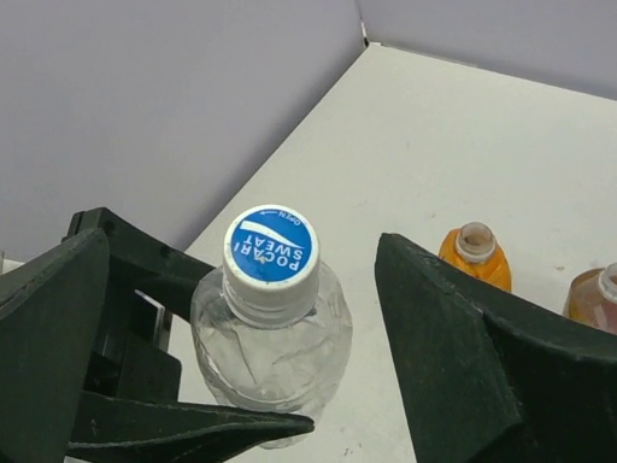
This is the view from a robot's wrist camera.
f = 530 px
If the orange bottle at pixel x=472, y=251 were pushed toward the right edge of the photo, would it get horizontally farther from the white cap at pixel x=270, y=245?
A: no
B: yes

B

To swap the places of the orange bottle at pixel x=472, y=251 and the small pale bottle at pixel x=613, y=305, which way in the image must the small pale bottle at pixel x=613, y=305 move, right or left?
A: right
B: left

B

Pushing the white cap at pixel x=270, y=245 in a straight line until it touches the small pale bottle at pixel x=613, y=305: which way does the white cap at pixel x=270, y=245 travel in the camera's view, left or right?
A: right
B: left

A

